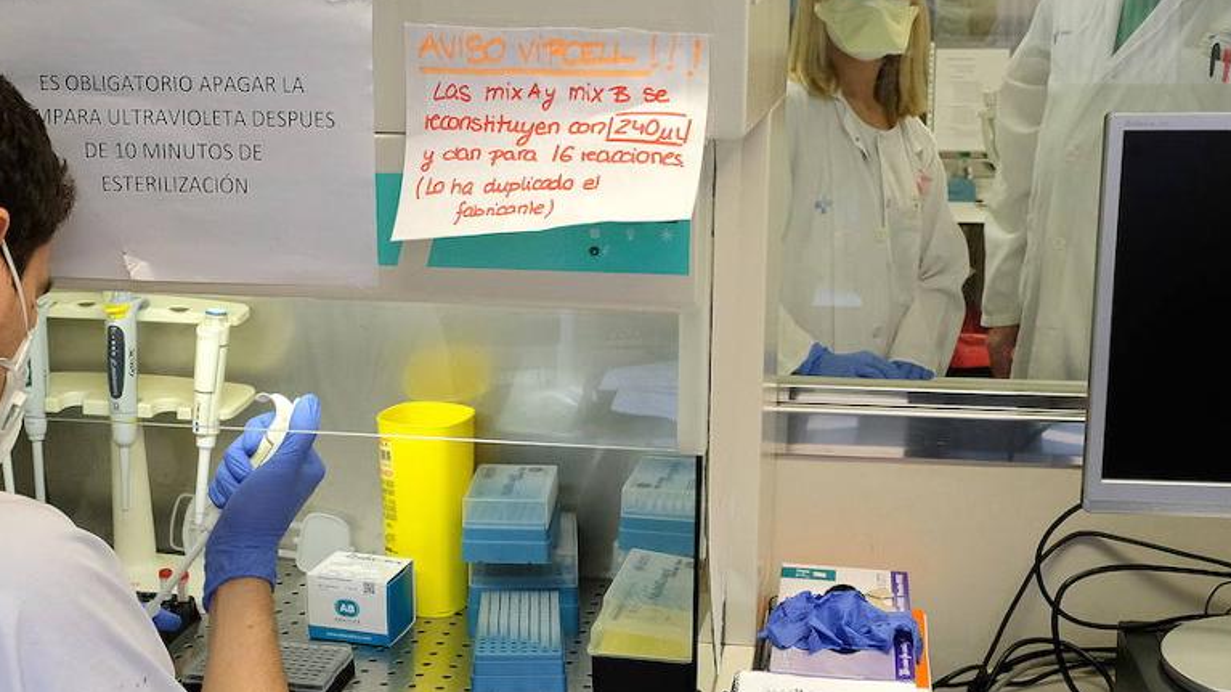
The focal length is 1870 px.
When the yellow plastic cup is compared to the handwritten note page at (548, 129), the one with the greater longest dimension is the handwritten note page.
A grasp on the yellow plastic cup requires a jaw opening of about 7 cm.
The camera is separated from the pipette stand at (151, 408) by 160 cm.
